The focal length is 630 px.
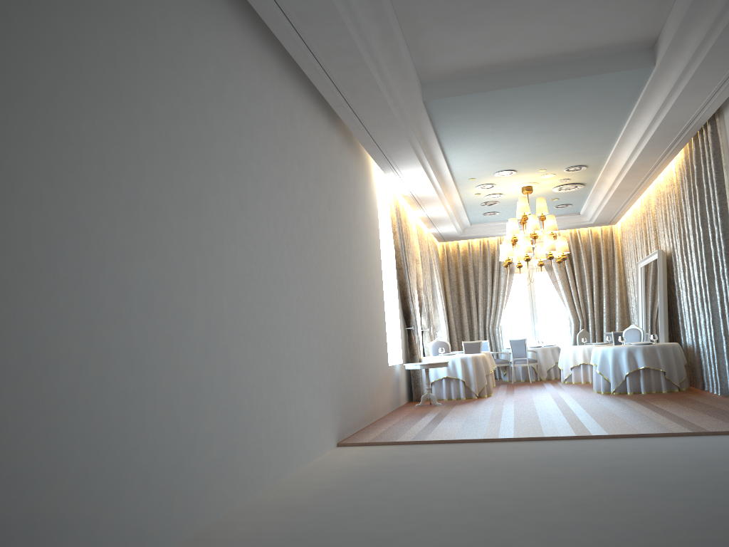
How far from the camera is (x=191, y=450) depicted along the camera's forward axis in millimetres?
4190

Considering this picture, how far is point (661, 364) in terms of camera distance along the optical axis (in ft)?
36.0

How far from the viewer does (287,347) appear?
612 cm

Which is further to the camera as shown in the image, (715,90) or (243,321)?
(715,90)

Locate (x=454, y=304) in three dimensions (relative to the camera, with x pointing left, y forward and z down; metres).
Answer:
(-2.66, 18.62, 0.91)

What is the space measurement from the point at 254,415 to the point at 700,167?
28.1ft

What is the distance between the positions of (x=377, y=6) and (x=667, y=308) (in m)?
8.97

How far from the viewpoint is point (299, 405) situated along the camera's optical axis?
6300 millimetres

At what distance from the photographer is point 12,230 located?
284cm

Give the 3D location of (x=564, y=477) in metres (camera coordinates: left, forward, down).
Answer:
(-1.60, 5.04, 1.63)

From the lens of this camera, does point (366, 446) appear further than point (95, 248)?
Yes

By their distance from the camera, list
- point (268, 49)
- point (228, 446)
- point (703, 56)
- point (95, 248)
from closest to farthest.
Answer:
1. point (95, 248)
2. point (228, 446)
3. point (268, 49)
4. point (703, 56)

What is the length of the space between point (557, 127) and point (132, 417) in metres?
8.26

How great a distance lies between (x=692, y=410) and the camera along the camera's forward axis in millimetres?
8313

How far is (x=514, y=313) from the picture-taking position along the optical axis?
24672 mm

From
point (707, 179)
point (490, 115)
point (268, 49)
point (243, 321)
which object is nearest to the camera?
point (243, 321)

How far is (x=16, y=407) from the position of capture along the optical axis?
277 centimetres

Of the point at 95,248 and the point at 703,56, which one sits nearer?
the point at 95,248

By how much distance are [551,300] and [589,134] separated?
48.9 ft

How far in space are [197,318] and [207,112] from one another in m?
1.63

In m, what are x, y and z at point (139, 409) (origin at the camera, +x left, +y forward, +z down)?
(1.30, 3.65, 0.79)

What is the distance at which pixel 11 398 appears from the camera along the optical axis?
2745 mm

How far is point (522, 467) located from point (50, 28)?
4802mm
